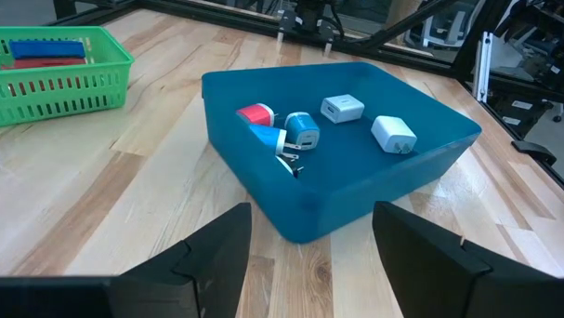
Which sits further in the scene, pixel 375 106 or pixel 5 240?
pixel 375 106

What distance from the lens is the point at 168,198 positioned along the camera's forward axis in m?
0.256

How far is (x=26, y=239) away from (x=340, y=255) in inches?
8.90

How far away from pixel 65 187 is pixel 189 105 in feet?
0.568

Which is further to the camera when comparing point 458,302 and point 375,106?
point 375,106

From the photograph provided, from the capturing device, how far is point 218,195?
269 mm

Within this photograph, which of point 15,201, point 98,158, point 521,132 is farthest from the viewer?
point 521,132

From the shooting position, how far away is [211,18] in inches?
26.47

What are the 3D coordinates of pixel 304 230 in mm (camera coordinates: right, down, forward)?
(17, 54, 229)

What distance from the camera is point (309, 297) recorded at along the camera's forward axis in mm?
210

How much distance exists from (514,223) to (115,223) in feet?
1.266

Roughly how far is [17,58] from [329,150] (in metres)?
0.341

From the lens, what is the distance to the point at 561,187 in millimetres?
393

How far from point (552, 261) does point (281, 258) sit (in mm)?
266

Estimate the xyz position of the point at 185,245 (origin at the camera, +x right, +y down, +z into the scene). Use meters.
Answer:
(-0.023, 0.021, 0.071)

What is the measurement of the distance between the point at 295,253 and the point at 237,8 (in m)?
0.696

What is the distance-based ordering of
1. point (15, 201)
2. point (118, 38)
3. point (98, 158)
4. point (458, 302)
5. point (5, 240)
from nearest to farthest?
1. point (458, 302)
2. point (5, 240)
3. point (15, 201)
4. point (98, 158)
5. point (118, 38)

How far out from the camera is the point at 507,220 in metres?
0.315

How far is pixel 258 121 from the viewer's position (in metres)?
0.330

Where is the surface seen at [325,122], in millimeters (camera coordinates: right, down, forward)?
(59, -50, 407)

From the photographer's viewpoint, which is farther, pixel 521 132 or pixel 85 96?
pixel 521 132

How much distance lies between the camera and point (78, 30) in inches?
14.13

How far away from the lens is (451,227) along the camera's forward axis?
29.1 cm
